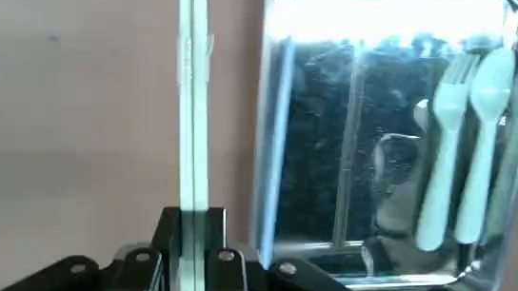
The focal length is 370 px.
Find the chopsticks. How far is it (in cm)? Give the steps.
Location: (193, 93)
Edge pixels: (179, 154), (208, 154)
Size in pixels = 208 - 179 = 29 px
Physical size ~ 1.2 cm
Distance from the camera = focal length * physical size / size in pixels = 370 * 1.2 / 29 = 15.3 cm
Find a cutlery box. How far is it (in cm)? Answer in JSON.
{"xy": [269, 113], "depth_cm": 26.2}
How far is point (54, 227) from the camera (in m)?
0.270
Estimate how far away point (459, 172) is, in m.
0.279
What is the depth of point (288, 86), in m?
0.261
